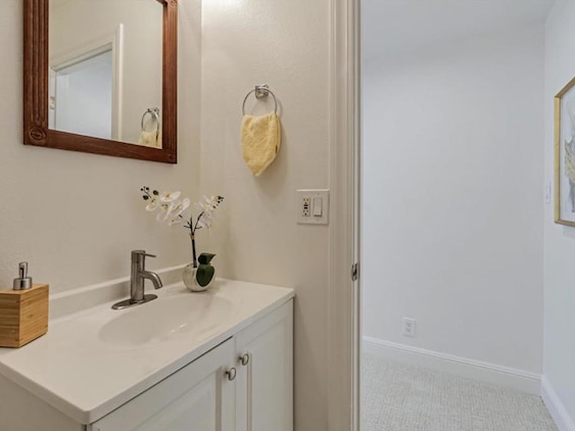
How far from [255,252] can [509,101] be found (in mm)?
1956

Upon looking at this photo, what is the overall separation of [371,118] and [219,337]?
217 cm

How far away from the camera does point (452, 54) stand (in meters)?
2.21

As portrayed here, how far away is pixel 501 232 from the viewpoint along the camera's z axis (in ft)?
6.83

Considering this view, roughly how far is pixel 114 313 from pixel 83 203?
36 centimetres

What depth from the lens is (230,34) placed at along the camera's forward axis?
136 centimetres

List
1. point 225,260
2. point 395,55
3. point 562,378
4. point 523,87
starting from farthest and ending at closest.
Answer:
point 395,55, point 523,87, point 562,378, point 225,260

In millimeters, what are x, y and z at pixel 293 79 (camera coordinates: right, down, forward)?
(24, -535, 1230)

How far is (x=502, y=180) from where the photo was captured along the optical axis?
6.80 feet

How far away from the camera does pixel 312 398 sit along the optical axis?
46.6 inches

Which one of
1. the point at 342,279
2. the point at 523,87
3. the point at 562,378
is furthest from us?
the point at 523,87

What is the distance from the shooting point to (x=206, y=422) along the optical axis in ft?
2.54

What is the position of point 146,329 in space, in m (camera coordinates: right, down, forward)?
(-0.46, 0.37, 1.02)

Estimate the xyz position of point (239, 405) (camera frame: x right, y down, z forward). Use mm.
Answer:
(-135, 537, 884)

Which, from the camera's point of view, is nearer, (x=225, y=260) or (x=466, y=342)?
(x=225, y=260)

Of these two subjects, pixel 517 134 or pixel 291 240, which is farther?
pixel 517 134

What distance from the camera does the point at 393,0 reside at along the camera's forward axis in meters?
1.82

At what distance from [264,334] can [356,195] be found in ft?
1.94

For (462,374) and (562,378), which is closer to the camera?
(562,378)

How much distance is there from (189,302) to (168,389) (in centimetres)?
49

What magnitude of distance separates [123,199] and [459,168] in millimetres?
2098

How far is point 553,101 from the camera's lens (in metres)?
1.81

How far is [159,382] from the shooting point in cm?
64
